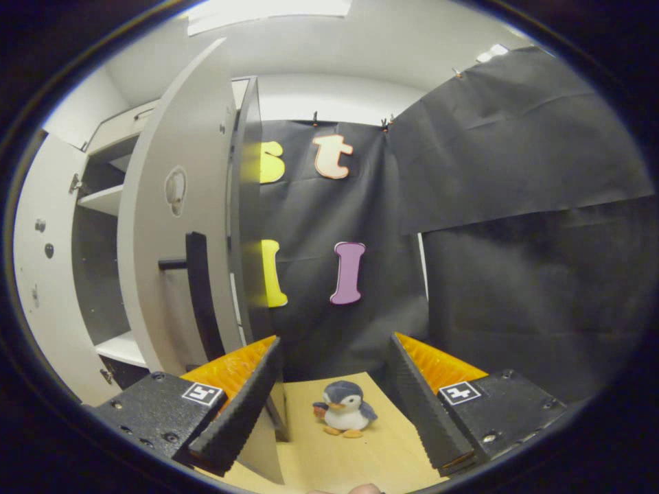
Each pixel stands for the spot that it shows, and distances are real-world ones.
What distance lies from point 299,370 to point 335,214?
2.667 ft

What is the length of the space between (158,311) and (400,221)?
3.210ft

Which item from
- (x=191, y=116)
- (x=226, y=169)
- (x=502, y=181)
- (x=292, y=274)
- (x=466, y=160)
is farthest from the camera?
(x=292, y=274)

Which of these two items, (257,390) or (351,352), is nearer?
(257,390)

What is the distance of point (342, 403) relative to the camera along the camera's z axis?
39.6 centimetres

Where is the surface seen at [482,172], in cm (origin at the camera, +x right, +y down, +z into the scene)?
(47.1, -26.4, 51.4)

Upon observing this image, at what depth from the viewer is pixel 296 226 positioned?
2.974ft

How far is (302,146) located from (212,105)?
83.3 centimetres

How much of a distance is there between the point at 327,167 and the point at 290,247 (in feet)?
1.49

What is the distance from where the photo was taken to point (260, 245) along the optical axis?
619 mm

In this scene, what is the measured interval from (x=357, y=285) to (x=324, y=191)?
488 mm

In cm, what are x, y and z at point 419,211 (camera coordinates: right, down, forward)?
(36.9, -16.6, 83.3)

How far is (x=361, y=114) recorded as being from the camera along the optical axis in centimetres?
105.1

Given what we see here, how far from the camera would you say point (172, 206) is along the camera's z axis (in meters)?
0.14

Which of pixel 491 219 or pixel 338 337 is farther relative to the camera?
pixel 338 337

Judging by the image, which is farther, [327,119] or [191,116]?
[327,119]

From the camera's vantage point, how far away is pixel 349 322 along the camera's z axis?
2.984 ft

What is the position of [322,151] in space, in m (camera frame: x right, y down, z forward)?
(-0.033, -0.527, 0.970)

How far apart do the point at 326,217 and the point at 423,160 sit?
19.80 inches

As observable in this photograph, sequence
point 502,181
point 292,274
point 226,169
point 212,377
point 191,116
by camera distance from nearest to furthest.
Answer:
point 212,377
point 191,116
point 226,169
point 502,181
point 292,274

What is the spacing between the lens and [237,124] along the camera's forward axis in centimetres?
35.6

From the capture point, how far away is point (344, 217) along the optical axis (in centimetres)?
93.8

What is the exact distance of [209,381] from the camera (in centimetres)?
7.5
